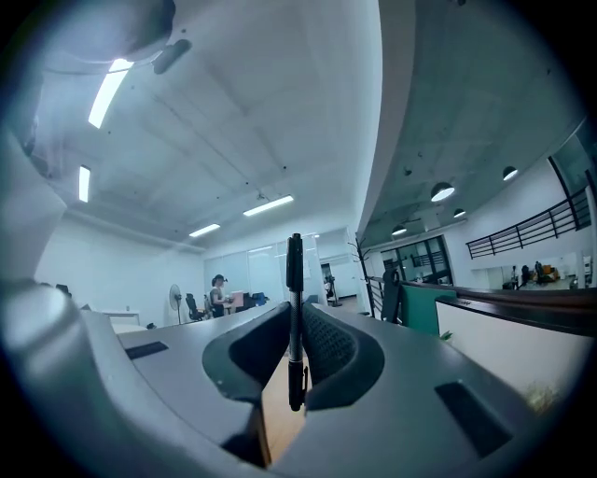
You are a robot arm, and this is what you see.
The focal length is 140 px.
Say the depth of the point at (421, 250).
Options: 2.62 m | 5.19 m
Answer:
5.19 m
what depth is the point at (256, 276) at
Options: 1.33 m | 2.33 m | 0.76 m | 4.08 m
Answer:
4.08 m
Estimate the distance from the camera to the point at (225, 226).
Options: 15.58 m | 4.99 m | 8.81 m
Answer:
4.99 m
